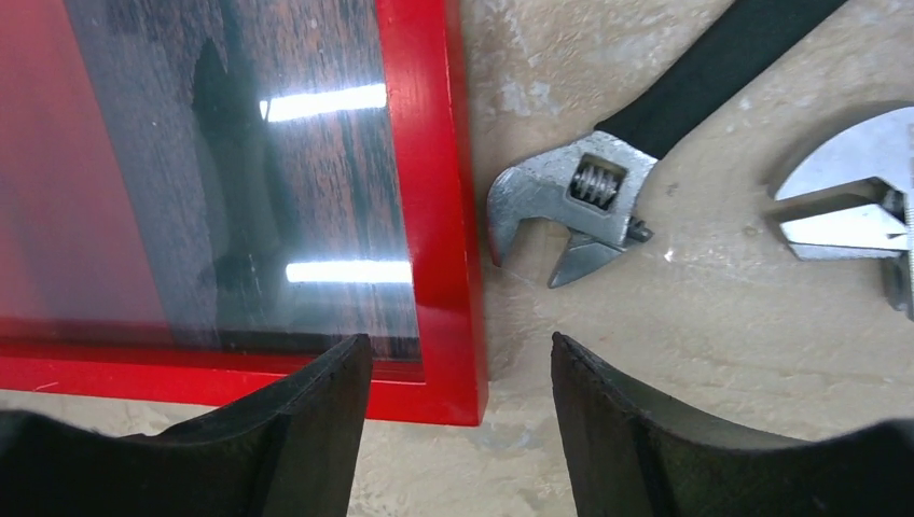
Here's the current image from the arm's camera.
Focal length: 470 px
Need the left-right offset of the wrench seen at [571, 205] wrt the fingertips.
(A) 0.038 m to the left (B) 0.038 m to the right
B
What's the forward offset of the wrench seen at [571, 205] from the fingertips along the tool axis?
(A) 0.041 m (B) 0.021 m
A
